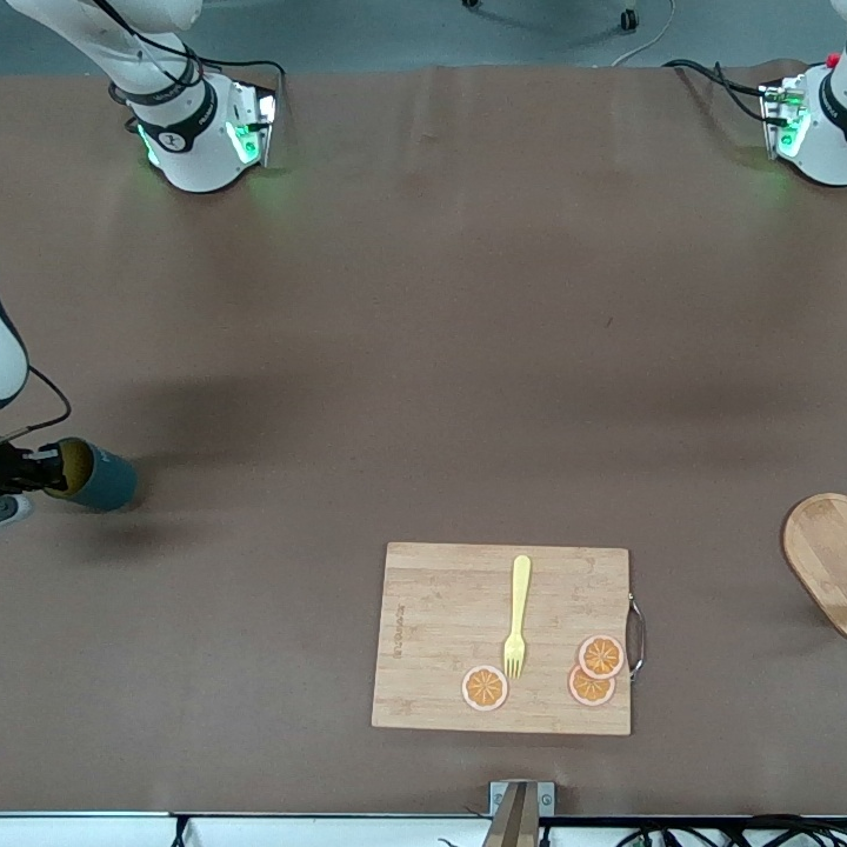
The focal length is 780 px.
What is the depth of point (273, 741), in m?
0.99
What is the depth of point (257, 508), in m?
1.10
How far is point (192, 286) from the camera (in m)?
1.23
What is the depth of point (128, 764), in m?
0.98
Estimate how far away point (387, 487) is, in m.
1.11
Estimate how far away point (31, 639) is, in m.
1.04
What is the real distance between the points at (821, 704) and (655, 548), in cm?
28.3
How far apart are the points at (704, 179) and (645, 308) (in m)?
0.27
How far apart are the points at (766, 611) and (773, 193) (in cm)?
68.0
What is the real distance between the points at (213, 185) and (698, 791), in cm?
116.3
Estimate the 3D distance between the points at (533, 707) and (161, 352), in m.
0.77
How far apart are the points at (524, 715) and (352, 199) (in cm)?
84.8
